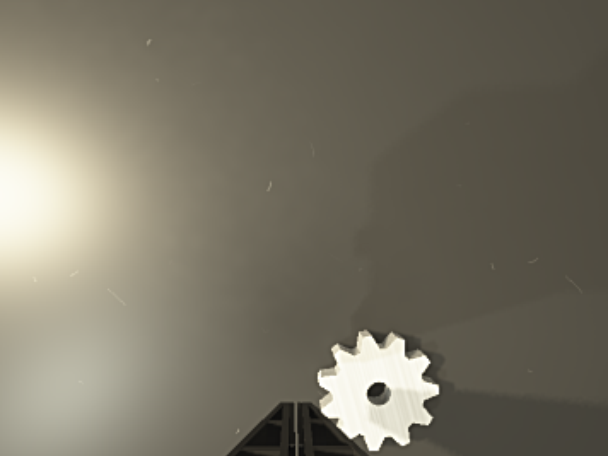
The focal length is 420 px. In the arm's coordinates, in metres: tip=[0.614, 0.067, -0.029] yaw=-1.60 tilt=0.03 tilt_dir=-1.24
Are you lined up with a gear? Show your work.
Gear: at (381, 407)
Going straight down, the gripper lands at: (292, 374)
Error right in the picture ≈ 0.034 m
Error up in the picture ≈ -0.010 m
Picture right, in the arm's axes = (cos(yaw), sin(yaw)) = (cos(-1.60), sin(-1.60)) = (-0.029, -1.000)
Picture up, in the arm's axes = (-sin(yaw), cos(yaw)) = (1.000, -0.029)
Move = error right × picture right + error up × picture up = 0.034 × (-0.029, -1.000) + (-0.010) × (1.000, -0.029) = (-0.011, -0.034) m
Goal = tip + move = (0.614, 0.067) + (-0.011, -0.034) = (0.603, 0.033) m
Length of the move = √((-0.011)² + (-0.034)²) = 0.036 m
Lined up (within 0.02 m)? 0.036 ≥ 0.02, so no
